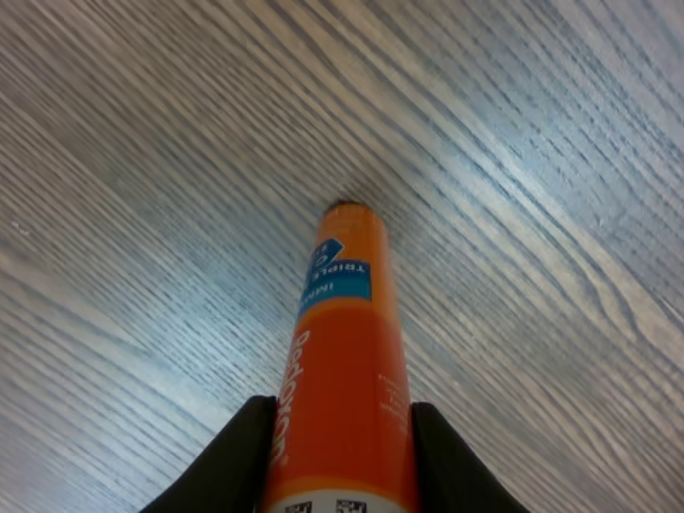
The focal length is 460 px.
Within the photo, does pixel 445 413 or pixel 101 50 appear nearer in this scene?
pixel 101 50

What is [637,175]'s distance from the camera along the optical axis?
0.164 metres

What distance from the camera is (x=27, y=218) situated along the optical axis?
18.6 centimetres

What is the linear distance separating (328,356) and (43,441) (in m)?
0.205

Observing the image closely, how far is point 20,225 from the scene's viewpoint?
187 mm

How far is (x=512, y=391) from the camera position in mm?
195

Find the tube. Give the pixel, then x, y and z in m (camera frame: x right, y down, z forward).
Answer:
(341, 328), at (0.000, 0.015, 0.100)

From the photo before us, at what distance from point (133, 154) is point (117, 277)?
5.2cm

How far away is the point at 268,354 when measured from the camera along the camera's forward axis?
0.197m

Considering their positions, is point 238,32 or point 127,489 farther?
point 127,489

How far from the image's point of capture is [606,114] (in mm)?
158

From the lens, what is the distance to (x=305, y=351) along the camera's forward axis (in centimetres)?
9.6

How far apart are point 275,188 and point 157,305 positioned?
0.072 meters

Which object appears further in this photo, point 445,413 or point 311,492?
point 445,413

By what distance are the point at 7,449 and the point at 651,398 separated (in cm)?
29.8

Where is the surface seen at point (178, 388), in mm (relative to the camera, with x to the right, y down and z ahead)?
(-73, 59, 206)

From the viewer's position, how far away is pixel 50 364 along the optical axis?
20.7cm

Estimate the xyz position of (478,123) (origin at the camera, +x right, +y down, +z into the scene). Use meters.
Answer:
(0.048, -0.047, 0.162)
